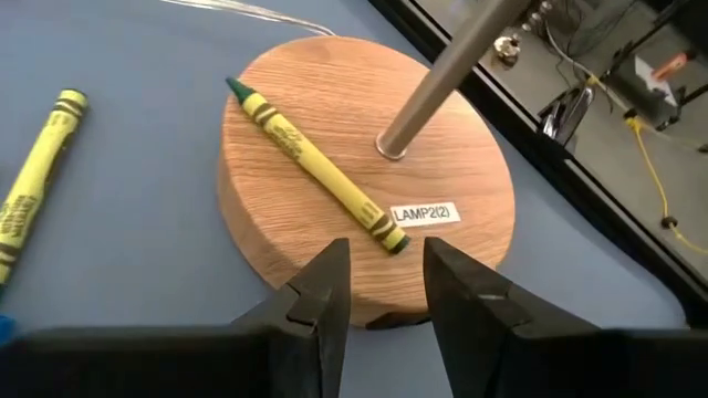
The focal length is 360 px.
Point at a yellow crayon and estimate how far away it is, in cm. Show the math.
Location: (293, 143)
Edge pixels: (226, 79), (403, 248)
Size in pixels = √((403 − 226)² + (248 − 79)²) = 245 px
Actual size ≈ 9.2 cm
Depth = focal length × actual size / size in pixels = 360 × 9.2 / 245 = 13.5 cm
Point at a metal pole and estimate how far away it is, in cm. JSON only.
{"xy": [490, 22], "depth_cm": 10.2}
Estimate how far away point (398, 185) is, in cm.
14.7
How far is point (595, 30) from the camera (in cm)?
254.7
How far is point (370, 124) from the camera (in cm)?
15.8
